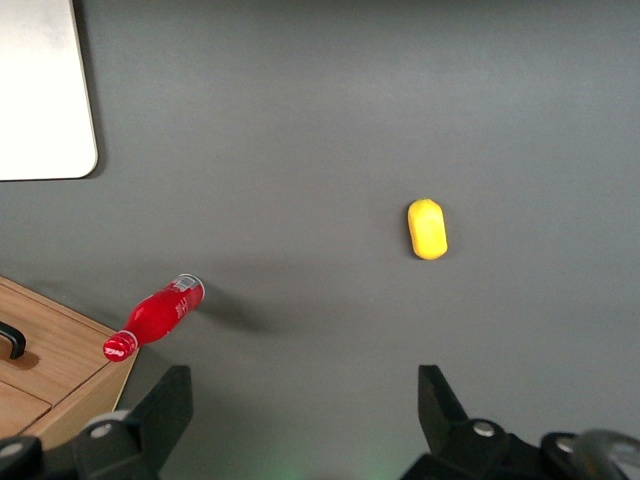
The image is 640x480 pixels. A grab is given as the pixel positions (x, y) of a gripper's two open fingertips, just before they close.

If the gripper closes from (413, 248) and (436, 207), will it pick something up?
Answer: No

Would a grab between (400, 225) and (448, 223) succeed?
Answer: Yes

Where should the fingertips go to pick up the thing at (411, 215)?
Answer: [[401, 232], [448, 223]]

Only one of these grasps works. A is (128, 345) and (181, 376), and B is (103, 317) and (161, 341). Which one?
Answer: B

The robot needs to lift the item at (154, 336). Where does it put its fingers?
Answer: [[125, 316], [146, 353]]

